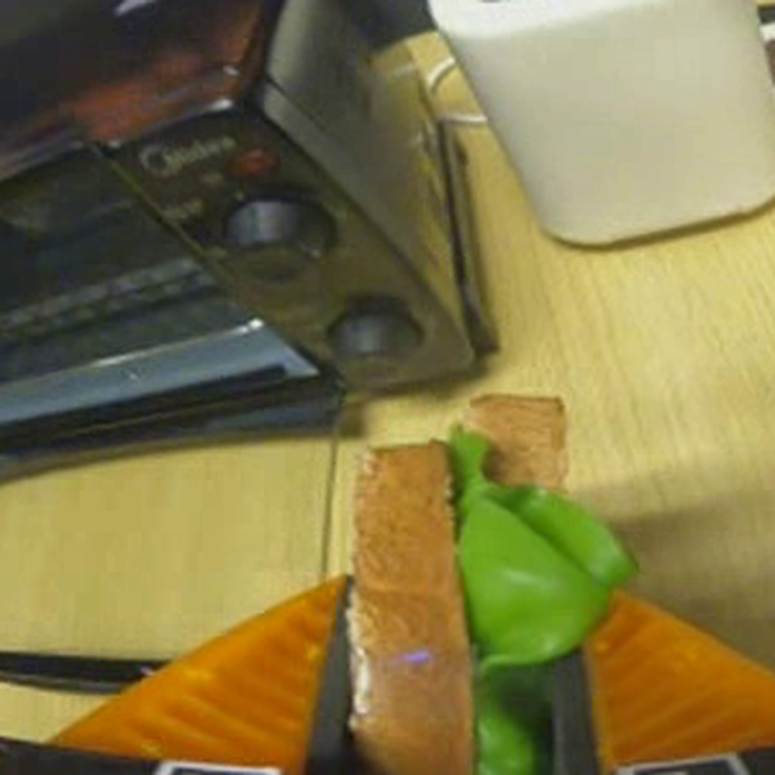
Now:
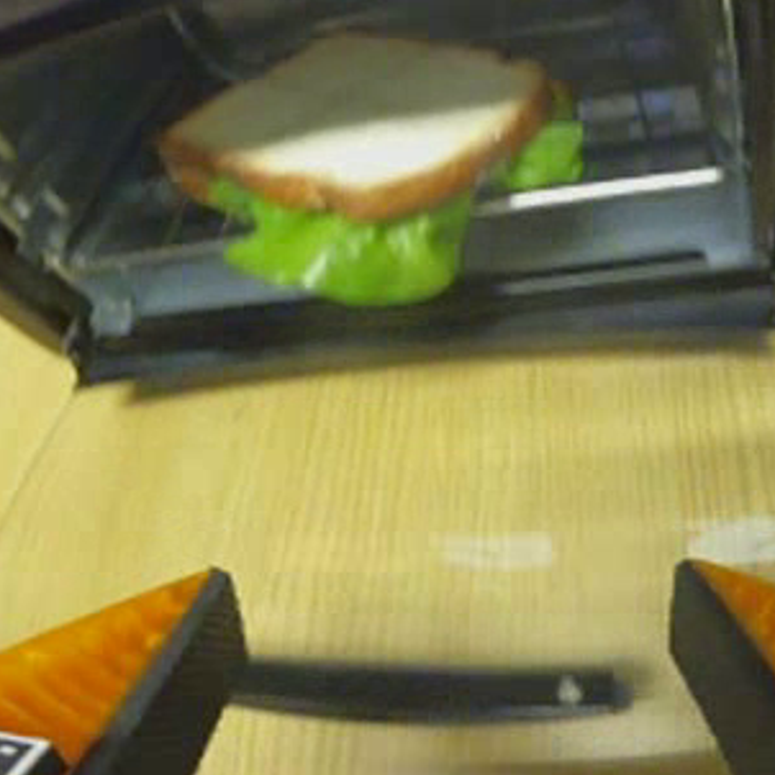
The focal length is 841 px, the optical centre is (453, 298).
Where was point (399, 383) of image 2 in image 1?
[116, 470]
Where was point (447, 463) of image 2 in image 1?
[140, 527]
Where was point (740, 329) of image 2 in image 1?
[321, 414]
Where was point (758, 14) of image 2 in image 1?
[177, 223]
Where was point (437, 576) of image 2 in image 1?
[131, 607]
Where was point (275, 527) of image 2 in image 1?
[47, 578]
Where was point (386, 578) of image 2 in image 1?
[104, 610]
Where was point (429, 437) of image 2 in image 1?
[130, 509]
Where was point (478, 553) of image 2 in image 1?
[153, 590]
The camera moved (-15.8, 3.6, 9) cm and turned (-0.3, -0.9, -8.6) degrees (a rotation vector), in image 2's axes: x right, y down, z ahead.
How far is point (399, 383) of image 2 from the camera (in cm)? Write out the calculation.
Same point in image 1: (116, 470)
Lens distortion: too large to triangulate
Depth ≈ 30.8 cm
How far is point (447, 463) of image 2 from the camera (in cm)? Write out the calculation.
Same point in image 1: (140, 527)
Lens distortion: too large to triangulate
Depth ≈ 27.9 cm
